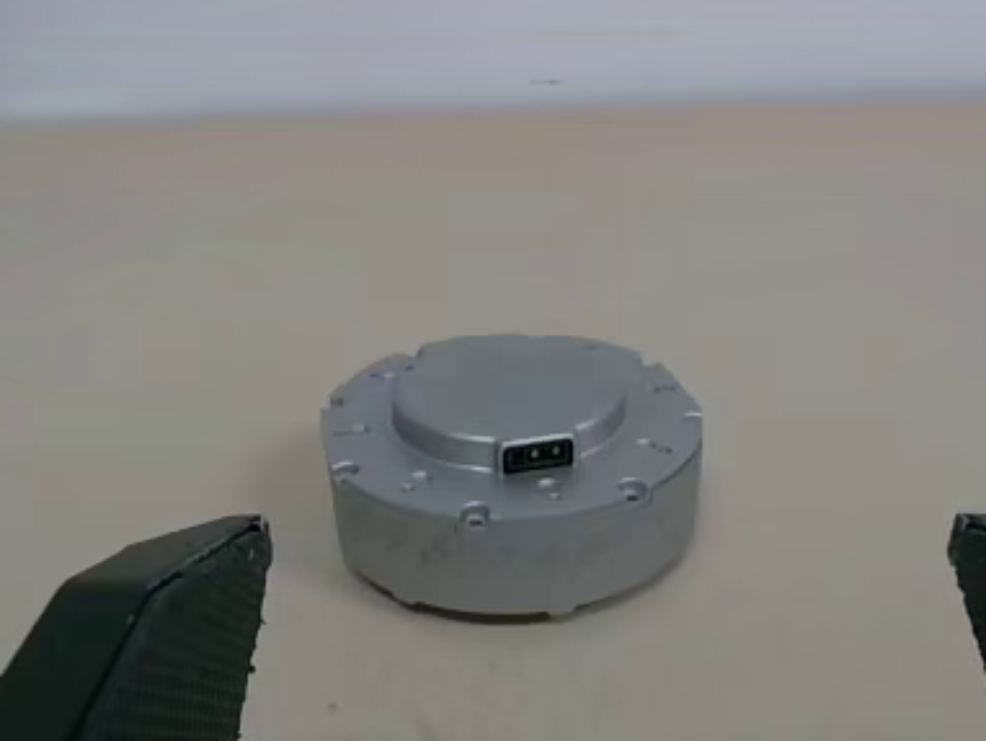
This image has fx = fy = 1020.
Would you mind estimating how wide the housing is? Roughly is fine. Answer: Close to 8 cm.
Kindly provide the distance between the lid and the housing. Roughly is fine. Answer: That's roughly 2 cm.
